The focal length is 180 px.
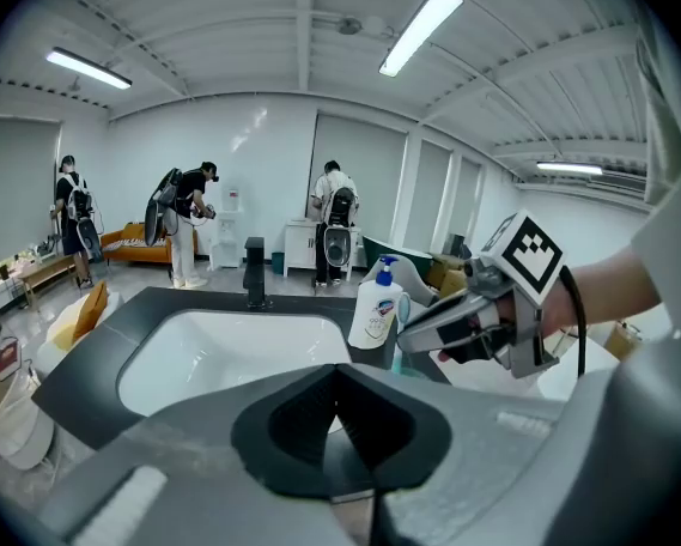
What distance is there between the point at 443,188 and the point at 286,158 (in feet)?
8.937

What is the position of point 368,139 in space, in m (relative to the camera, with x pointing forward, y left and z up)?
(2.416, -0.455, 2.070)

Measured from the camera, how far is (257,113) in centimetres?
189.9

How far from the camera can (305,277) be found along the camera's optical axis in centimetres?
251.6

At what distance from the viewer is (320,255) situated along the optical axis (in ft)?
7.328

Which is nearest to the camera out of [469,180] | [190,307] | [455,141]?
[190,307]

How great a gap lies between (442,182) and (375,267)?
2.781 m

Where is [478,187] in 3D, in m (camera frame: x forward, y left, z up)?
(2.936, -2.757, 1.675)

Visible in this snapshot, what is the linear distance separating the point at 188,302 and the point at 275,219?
238.9cm

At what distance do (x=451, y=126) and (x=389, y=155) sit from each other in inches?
46.21

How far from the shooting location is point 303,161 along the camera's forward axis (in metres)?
2.327

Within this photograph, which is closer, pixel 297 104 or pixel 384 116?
pixel 297 104

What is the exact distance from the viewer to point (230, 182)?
219.8 centimetres

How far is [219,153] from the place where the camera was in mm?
2001

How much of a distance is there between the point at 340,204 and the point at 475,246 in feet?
10.322

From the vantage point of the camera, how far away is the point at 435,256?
9.035ft

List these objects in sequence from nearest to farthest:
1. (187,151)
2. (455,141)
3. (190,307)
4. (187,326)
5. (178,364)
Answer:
(178,364)
(187,326)
(190,307)
(187,151)
(455,141)

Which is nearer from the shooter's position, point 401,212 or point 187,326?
point 187,326

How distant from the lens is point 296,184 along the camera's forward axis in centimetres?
243.8

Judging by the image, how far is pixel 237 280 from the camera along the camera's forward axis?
83.87 inches

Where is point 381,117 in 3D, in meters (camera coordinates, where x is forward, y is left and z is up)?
(2.222, -0.656, 2.355)

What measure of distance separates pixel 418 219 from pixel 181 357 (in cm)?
344.6

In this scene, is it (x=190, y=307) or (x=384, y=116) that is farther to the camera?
(x=384, y=116)
